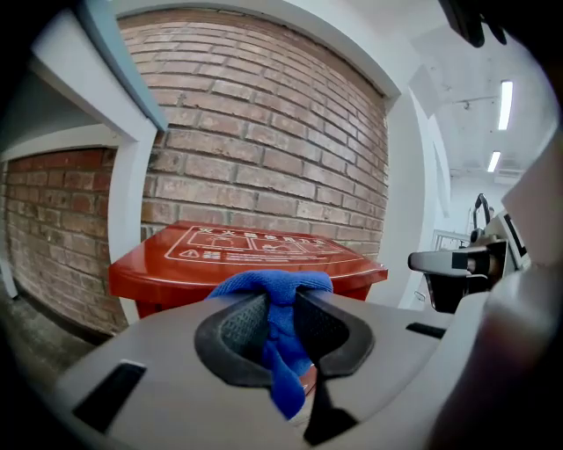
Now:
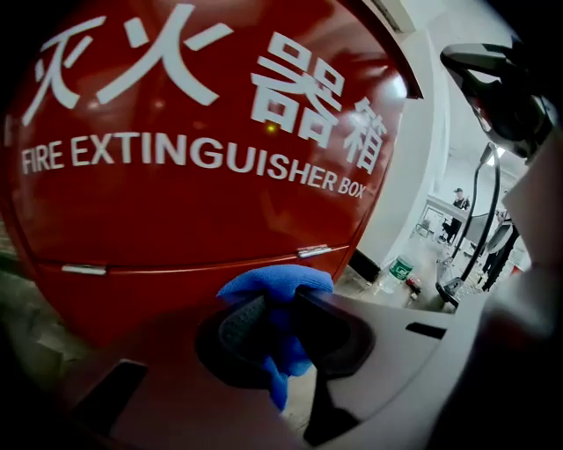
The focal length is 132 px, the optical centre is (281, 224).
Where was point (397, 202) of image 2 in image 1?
[396, 275]
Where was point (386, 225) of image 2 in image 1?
[389, 295]
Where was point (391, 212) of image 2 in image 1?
[392, 284]
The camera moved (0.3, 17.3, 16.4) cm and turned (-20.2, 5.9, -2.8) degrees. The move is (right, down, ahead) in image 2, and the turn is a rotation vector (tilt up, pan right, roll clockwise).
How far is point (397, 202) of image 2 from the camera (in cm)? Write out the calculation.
Same point in image 1: (396, 275)
Lens distortion: too large to triangulate
Depth ≈ 46.2 cm
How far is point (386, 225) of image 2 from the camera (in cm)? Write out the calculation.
Same point in image 1: (389, 295)
Lens distortion: too large to triangulate
Depth ≈ 50.8 cm
